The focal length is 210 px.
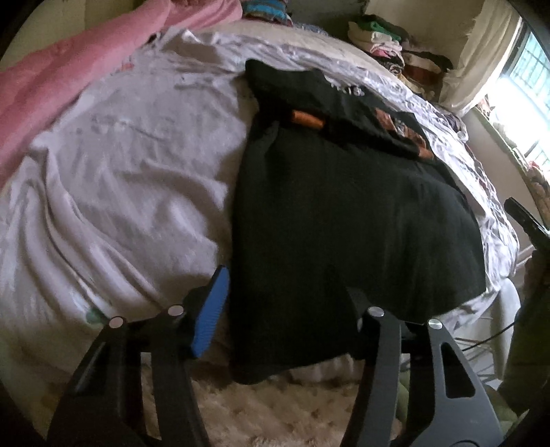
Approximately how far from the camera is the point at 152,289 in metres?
0.110

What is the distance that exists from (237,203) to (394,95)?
0.718 metres

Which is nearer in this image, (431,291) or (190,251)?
(190,251)

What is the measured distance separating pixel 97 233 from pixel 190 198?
0.266 ft

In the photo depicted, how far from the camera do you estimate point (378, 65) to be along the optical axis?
3.192ft

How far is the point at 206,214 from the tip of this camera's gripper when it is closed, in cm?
6.4

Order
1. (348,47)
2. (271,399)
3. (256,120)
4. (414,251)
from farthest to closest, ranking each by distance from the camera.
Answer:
(348,47), (256,120), (414,251), (271,399)

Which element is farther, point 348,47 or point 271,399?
point 348,47

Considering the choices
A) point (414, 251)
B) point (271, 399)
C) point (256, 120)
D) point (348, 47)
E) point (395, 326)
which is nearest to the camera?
point (395, 326)

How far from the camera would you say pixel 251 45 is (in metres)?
0.402

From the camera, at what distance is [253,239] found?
13.9cm

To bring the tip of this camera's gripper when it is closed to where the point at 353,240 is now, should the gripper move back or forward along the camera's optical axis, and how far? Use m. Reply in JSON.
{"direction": "forward", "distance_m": 0.037}

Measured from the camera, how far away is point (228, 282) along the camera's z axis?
0.359ft

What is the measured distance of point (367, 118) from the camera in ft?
0.966

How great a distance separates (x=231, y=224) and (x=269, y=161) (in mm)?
71

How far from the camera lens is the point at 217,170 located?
0.178m

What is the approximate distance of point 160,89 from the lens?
0.240 m

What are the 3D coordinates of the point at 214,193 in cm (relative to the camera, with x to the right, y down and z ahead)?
(-4.5, -1.9, 15.4)

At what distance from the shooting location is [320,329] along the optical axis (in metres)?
0.124

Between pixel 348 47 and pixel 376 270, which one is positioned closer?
pixel 376 270

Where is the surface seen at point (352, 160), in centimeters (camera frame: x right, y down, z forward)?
(8.7, -6.6, 22.1)

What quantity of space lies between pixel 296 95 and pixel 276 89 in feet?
0.096

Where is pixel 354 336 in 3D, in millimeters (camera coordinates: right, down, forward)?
(31, 45, 68)

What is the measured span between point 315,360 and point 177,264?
10.9 cm

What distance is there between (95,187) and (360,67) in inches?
32.64

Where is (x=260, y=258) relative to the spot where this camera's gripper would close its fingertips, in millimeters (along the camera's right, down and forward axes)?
(-9, -9, 4)

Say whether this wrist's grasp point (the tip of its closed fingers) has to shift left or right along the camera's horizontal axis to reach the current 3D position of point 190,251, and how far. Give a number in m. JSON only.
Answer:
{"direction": "left", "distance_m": 0.053}
